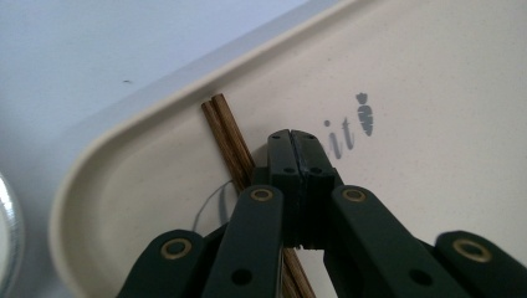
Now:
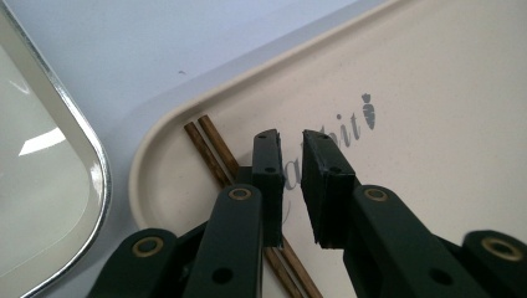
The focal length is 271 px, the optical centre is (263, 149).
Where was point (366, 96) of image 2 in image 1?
[361, 96]
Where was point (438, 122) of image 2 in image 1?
[452, 121]
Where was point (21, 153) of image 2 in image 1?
out of view
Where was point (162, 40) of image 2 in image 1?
[101, 43]
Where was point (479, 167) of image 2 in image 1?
[504, 171]
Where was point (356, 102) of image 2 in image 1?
[348, 104]
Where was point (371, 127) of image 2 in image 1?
[368, 133]
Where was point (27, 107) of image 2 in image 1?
out of view
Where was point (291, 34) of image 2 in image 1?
[266, 25]
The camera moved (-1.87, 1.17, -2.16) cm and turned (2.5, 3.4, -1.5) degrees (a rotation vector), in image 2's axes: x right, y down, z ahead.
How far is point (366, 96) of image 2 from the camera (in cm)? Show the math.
In image 1: (361, 96)
Lens distortion: small
Corrected for the turn = (361, 96) rotated by (-2.5, -3.4, 1.5) degrees = (344, 111)
Shift in x = 344 − 366 = -22 px
Pixels from centre = 344 − 263 = 81 px
Depth = (focal length × move right − pixels from centre × move ahead) ÷ shift = (271 × (-1.87) − 81 × (-2.16)) ÷ (-22) = (-506.77 − (-174.96)) ÷ (-22) = -331.81 ÷ (-22) = 15.1 cm
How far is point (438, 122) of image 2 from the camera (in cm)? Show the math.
In image 1: (452, 121)
Lens distortion: small
Corrected for the turn = (452, 121) rotated by (-2.5, -3.4, 1.5) degrees = (429, 138)
Shift in y = 138 − 122 = 16 px
Pixels from centre = 138 − 149 = -11 px
Depth = (focal length × move down − pixels from centre × move ahead) ÷ shift = (271 × 1.17 − (-11) × (-2.16)) ÷ 16 = (317.07 − 23.76) ÷ 16 = 293.31 ÷ 16 = 18.3 cm
